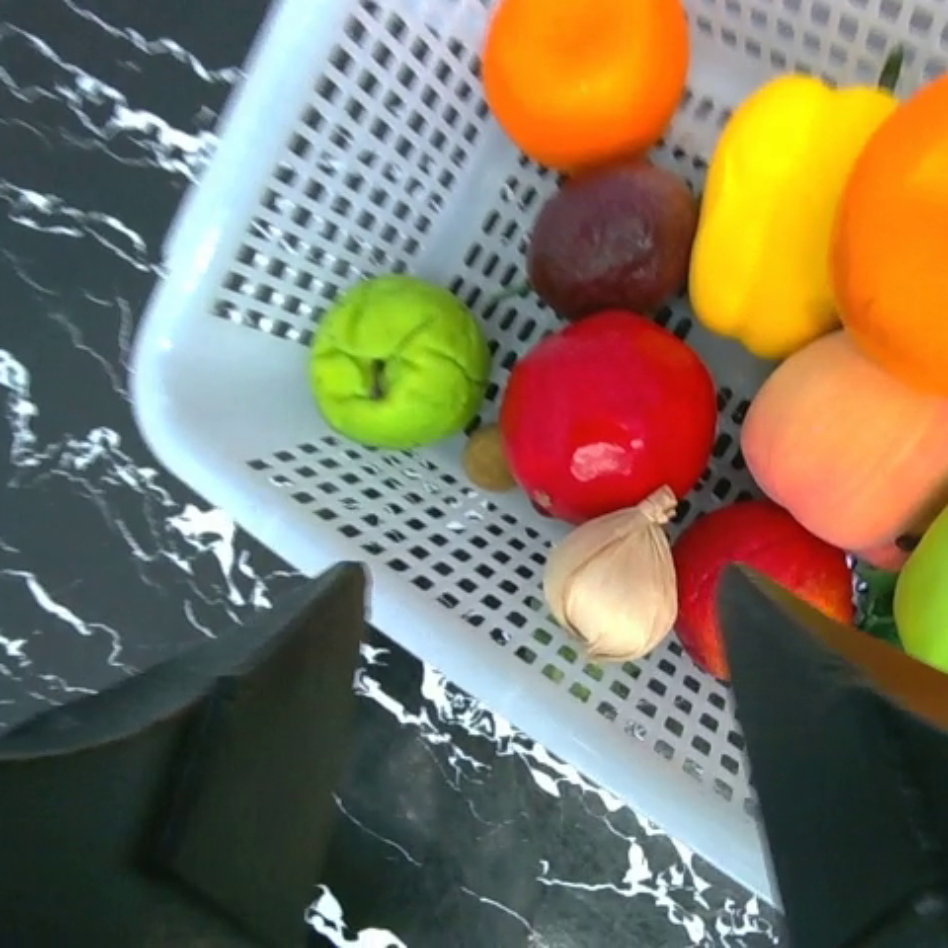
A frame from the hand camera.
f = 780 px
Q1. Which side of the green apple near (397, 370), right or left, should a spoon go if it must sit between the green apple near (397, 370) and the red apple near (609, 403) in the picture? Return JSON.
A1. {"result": "right"}

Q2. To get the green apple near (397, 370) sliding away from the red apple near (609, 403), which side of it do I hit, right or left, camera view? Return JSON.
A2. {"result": "right"}

